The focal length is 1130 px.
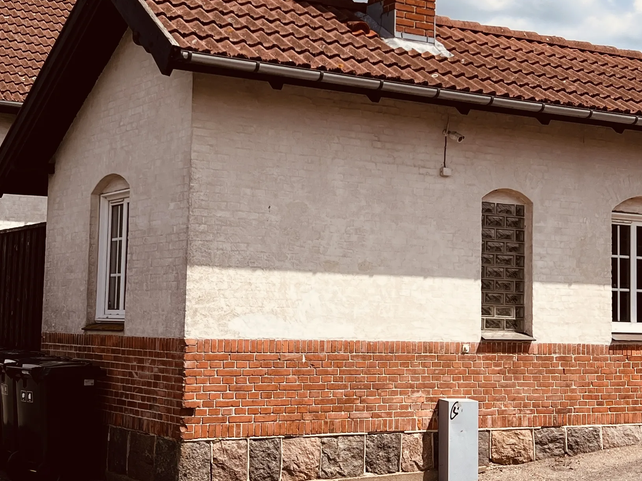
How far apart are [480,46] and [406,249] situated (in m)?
2.81

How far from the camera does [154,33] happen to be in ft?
31.7

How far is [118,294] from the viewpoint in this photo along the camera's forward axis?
1171 cm

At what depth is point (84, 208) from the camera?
12.1 m

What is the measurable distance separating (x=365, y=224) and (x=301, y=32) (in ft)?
6.36

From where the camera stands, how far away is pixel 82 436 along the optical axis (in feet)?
35.9

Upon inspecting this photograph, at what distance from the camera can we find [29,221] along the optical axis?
1852 centimetres

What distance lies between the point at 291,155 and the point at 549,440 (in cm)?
409

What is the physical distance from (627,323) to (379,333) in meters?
3.35

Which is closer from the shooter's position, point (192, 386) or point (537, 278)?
point (192, 386)

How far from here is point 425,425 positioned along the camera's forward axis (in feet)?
35.8

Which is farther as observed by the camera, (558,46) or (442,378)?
(558,46)

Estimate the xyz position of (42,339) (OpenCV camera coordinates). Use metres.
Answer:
(-3.20, 1.14, 12.94)

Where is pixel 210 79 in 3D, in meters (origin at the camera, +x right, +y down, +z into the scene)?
(-0.98, -1.42, 9.98)

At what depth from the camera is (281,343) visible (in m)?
10.2

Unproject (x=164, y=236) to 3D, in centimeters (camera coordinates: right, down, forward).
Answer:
(-142, -4, 1020)

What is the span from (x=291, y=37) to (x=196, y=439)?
3788 mm

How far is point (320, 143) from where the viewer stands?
34.5ft

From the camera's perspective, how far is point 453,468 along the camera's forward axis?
10.8 m

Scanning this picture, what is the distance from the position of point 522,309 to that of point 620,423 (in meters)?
1.73
